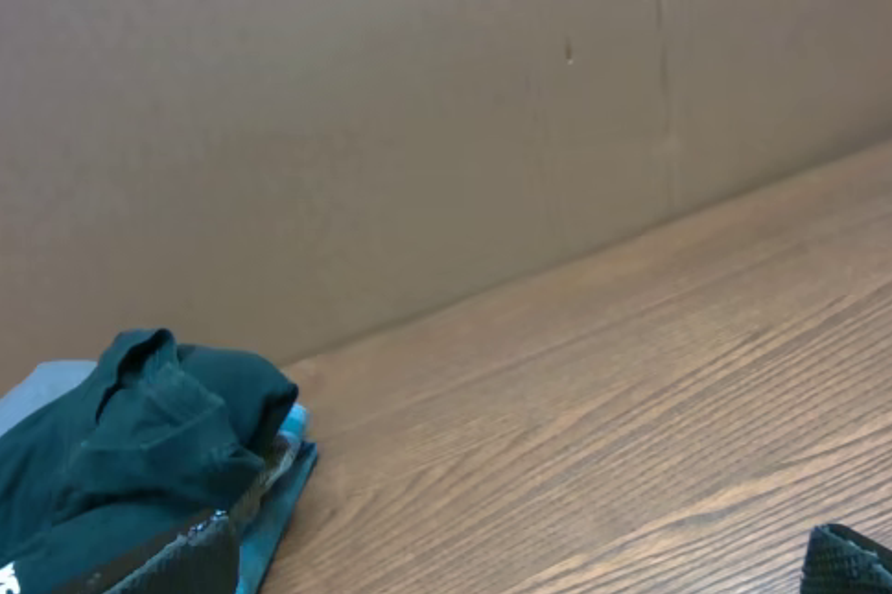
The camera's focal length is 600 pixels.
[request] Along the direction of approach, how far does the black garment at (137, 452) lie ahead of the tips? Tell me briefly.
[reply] 169 millimetres forward.
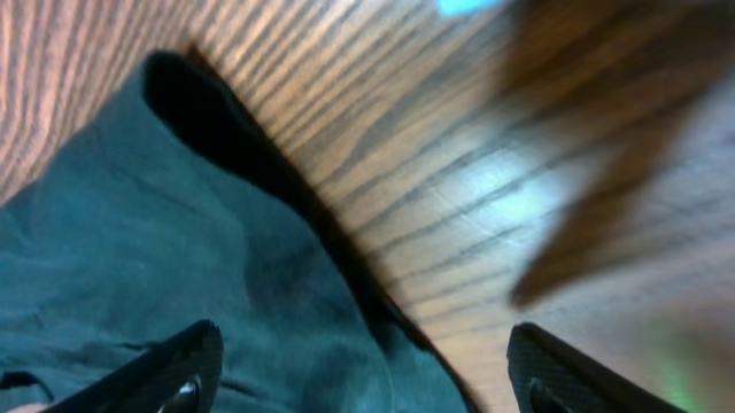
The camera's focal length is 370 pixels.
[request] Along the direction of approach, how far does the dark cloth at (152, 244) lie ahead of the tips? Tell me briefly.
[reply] 28 millimetres forward.
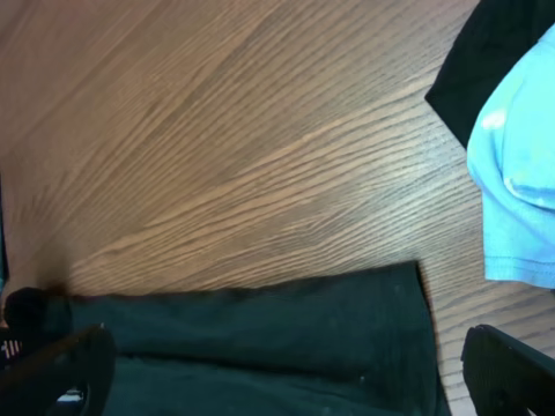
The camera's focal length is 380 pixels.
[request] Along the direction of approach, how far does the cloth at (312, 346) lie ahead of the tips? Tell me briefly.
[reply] 178 millimetres forward.
